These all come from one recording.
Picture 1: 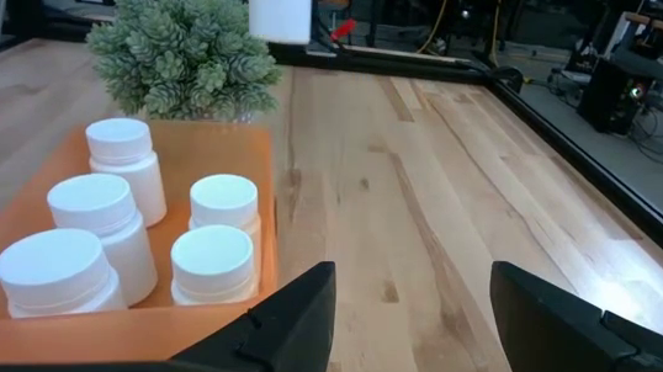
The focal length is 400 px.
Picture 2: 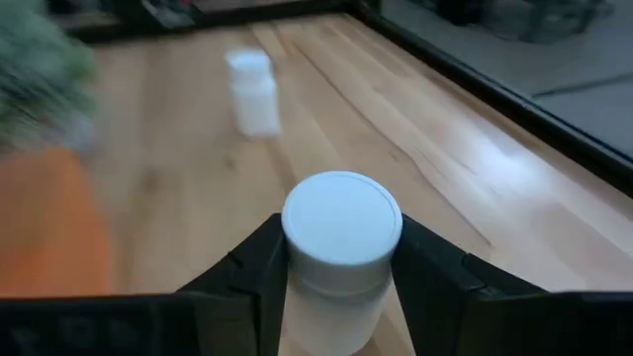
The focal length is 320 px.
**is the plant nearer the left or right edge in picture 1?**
Left.

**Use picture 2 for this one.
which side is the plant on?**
Left.

